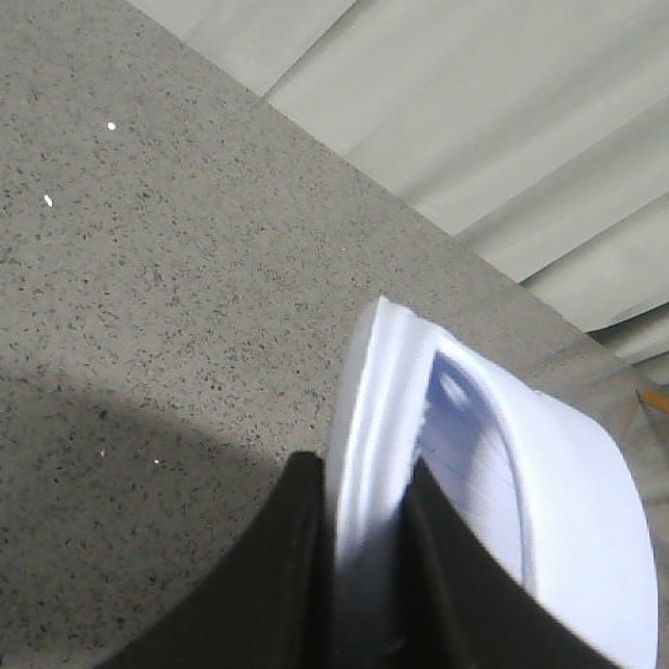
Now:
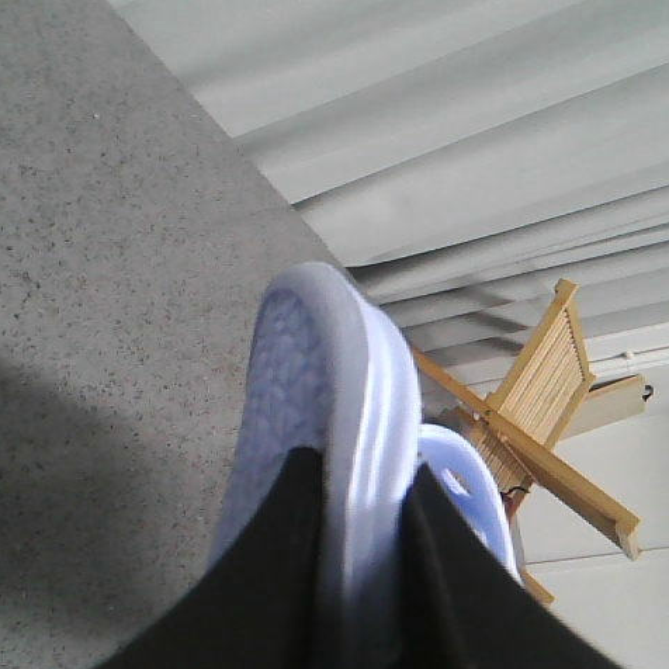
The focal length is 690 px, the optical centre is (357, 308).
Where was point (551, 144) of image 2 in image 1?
out of view
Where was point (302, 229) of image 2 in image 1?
[535, 304]
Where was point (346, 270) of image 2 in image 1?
[587, 335]
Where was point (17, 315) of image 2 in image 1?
[312, 425]
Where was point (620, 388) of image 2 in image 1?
out of view
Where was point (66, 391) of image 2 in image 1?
hidden
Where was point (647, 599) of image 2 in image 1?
out of view
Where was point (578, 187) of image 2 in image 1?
out of view
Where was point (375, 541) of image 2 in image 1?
moved
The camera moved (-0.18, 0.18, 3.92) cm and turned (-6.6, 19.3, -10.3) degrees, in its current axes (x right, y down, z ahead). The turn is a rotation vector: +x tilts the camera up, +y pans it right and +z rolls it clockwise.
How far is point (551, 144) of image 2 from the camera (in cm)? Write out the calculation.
Same point in image 1: out of view, so can't triangulate
Depth: about 71.9 cm
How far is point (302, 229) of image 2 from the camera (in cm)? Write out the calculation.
Same point in image 1: (535, 304)
Lens distortion: small
Corrected for the turn = (535, 304) rotated by (6.6, -19.3, 10.3) degrees = (305, 236)
Parallax in y = 236 - 229 = 7 px, too small to triangulate
Depth: about 76.3 cm
